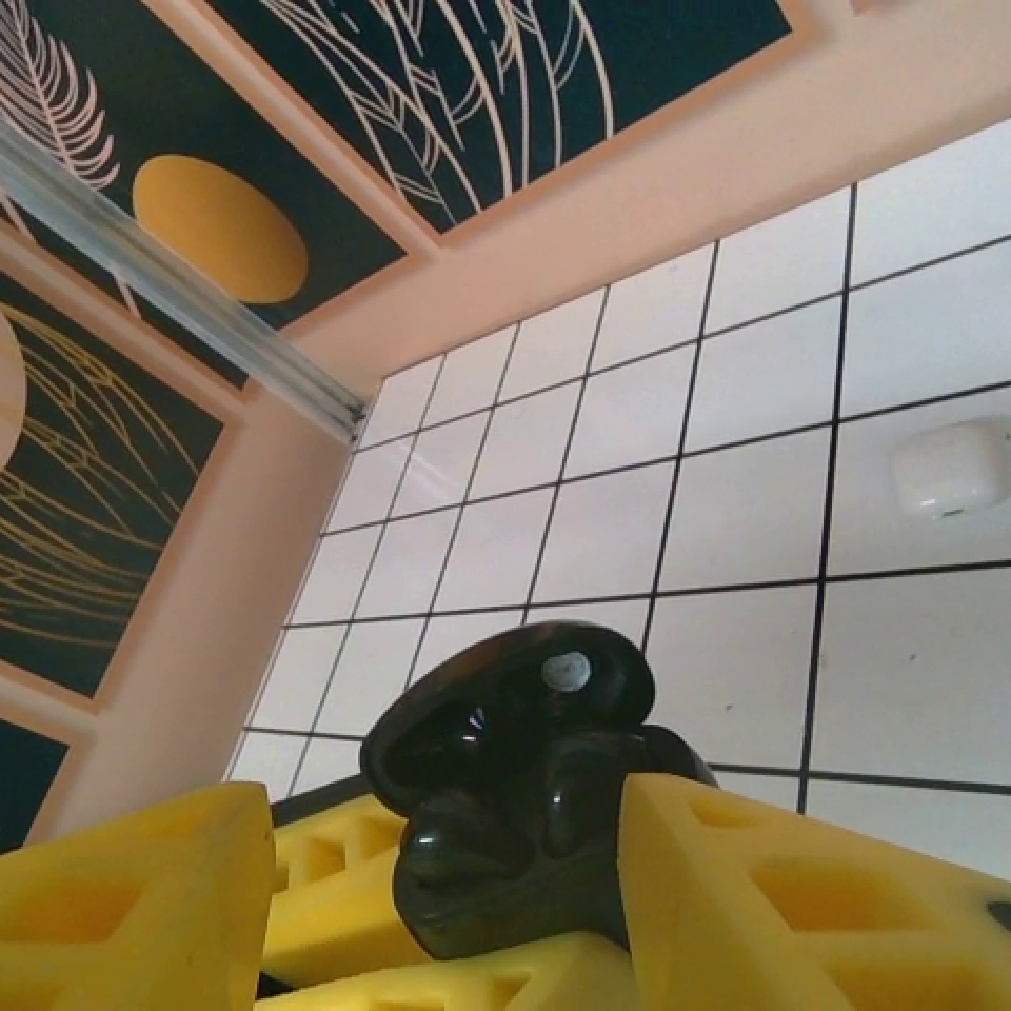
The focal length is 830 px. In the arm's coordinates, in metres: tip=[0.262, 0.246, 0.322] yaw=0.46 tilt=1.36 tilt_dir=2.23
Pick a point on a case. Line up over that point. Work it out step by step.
Case: at (523, 814)
Going straight down, the gripper lands at: (591, 892)
Error right in the image ≈ -0.008 m
Error up in the image ≈ 0.012 m
Image right, in the arm's axes = (cos(yaw), sin(yaw)) = (cos(0.46), sin(0.46)) = (0.896, 0.444)
Image up, in the arm's axes = (-sin(yaw), cos(yaw)) = (-0.444, 0.896)
Move = error right × image right + error up × image up = -0.008 × (0.896, 0.444) + 0.012 × (-0.444, 0.896) = (-0.012, 0.007) m
Target = tip + move = (0.262, 0.246) + (-0.012, 0.007) = (0.250, 0.253) m
Length of the move = √((-0.012)² + 0.007²) = 0.014 m
Lined up before the move (within 0.02 m)? 0.014 < 0.02, so yes
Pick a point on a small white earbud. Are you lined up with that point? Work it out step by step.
Small white earbud: at (955, 468)
Going straight down, the gripper lands at: (591, 892)
Error right in the image ≈ 0.063 m
Error up in the image ≈ 0.254 m
Image right, in the arm's axes = (cos(yaw), sin(yaw)) = (cos(0.46), sin(0.46)) = (0.896, 0.444)
Image up, in the arm's axes = (-sin(yaw), cos(yaw)) = (-0.444, 0.896)
Move = error right × image right + error up × image up = 0.063 × (0.896, 0.444) + 0.254 × (-0.444, 0.896) = (-0.056, 0.256) m
Target = tip + move = (0.262, 0.246) + (-0.056, 0.256) = (0.206, 0.502) m
Length of the move = √((-0.056)² + 0.256²) = 0.262 m
Lined up (within 0.02 m)? 0.262 ≥ 0.02, so no
